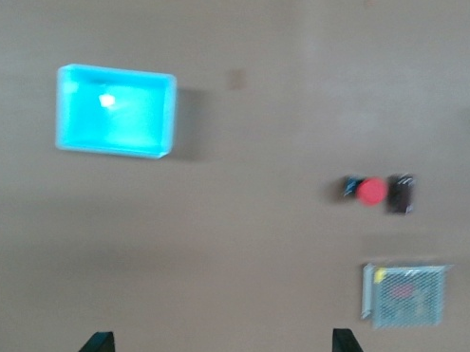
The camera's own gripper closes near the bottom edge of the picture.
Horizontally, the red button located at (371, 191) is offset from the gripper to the right.
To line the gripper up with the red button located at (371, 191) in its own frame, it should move 7.7 inches right and 1.6 inches up.
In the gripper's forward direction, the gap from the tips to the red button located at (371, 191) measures 15.7 inches.
